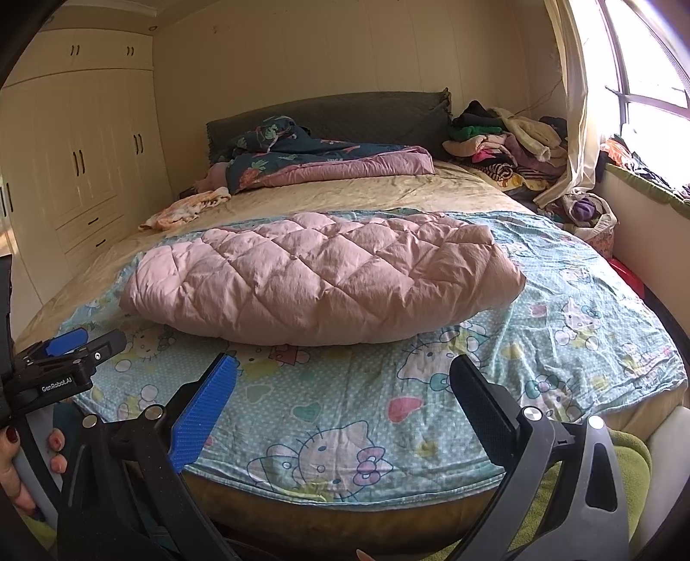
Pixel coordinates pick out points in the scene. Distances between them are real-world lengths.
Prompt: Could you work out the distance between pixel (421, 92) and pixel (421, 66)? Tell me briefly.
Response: As the crow flies, pixel (421, 92) to pixel (421, 66) is 0.30 m.

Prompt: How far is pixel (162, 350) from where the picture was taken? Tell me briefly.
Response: The depth of pixel (162, 350) is 0.33 m.

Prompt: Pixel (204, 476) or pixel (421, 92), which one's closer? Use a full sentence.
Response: Pixel (421, 92) and pixel (204, 476) differ in depth, and the closer of them is pixel (204, 476).

